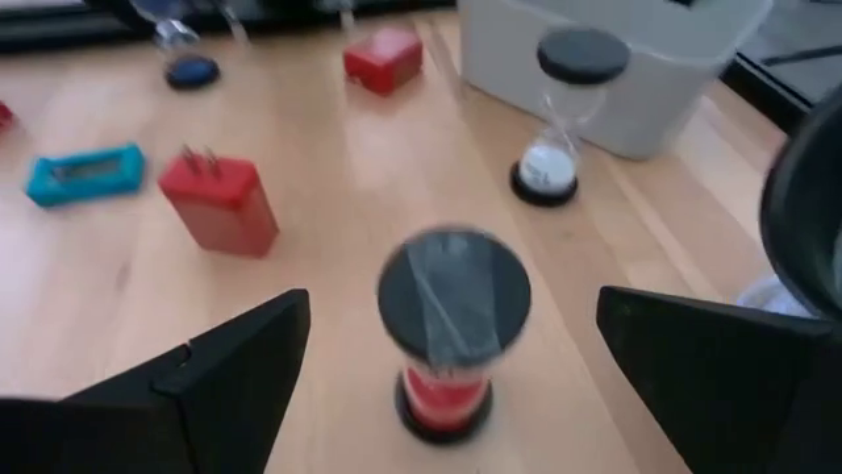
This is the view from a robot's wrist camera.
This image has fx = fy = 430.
When the red-sand timer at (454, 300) is pulled away from the dark round cap at (583, 54), which side of the red-sand timer goes last, right or left? right
Someone behind the camera has a finger on the dark round cap at (583, 54). Should I tell them to slide it right or left to reach the red-sand timer? left
Consider two claims. First: the dark round cap at (583, 54) is farther from the lens than the red-sand timer. Second: the red-sand timer is farther from the lens than the dark round cap at (583, 54). Which one is correct, the first claim or the second claim? the first claim
If the red-sand timer were put where the dark round cap at (583, 54) is and the dark round cap at (583, 54) where the red-sand timer is, would the dark round cap at (583, 54) be moving toward the camera? yes
